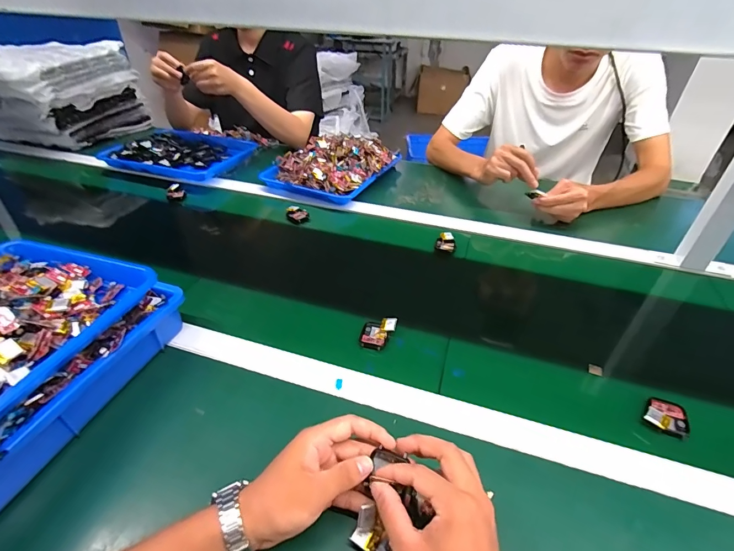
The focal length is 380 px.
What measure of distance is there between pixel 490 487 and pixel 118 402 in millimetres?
421

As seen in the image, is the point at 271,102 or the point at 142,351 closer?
the point at 142,351

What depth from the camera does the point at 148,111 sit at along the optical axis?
3.845ft

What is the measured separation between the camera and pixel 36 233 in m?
1.098

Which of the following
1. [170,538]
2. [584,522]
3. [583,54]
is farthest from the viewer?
[583,54]

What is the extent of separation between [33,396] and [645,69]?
1.165 m

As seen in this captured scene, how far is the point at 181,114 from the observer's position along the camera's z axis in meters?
1.064

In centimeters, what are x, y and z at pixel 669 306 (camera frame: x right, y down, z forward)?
(57.2, 5.8, 71.9)

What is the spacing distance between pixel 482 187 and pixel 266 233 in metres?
0.659

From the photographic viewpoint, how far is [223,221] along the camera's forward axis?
1.145m

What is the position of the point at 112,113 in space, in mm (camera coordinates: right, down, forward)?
(-710, -451, 1057)

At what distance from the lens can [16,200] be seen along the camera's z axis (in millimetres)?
1115

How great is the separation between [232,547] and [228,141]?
1004mm

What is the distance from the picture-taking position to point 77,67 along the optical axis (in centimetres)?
95.5

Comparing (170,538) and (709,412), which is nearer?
(170,538)

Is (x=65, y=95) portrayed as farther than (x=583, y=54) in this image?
Yes

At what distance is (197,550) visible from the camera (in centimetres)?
27.9

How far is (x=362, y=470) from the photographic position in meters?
0.325

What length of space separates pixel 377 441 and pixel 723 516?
12.92 inches

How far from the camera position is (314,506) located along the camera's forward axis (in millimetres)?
294

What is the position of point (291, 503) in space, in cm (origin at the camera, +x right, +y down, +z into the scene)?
(-5.8, 17.7, 29.4)

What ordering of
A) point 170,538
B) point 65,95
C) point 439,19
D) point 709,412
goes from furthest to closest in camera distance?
point 65,95 → point 709,412 → point 170,538 → point 439,19

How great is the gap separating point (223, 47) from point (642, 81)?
3.390 feet
